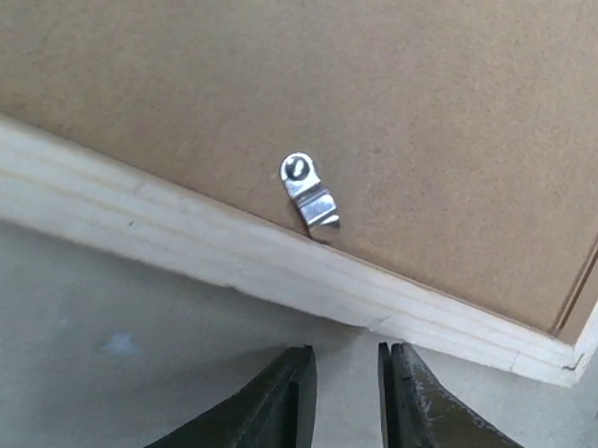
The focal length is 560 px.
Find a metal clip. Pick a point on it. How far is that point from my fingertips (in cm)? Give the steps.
Where the fingertips would meet: at (349, 357), depth ≈ 14.8 cm
Metal clip: at (315, 203), depth ≈ 13.5 cm
Forward = object depth - fingertip depth = 13.5 - 14.8 = -1.3 cm
Right of the fingertips ≈ -0.8 cm
Down from the fingertips ≈ -4.0 cm
Distance = sqrt(forward^2 + right^2 + down^2) = sqrt((-1.3)^2 + (-0.8)^2 + (-4.0)^2) = 4.3 cm
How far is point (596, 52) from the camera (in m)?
0.17
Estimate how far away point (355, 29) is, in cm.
12.7
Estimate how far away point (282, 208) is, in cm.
13.2
